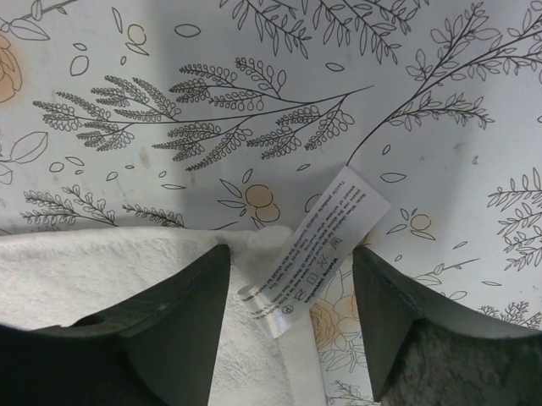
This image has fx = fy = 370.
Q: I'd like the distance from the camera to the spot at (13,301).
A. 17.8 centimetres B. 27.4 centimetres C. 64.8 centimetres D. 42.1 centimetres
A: A
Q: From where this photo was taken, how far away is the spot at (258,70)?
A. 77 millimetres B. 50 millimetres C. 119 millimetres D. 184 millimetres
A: C
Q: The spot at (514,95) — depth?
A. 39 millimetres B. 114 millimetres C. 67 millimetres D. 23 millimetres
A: B
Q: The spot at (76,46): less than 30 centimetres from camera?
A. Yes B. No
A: A
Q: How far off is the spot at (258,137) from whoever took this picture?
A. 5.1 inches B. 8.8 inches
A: A
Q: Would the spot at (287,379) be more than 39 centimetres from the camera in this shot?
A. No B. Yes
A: A
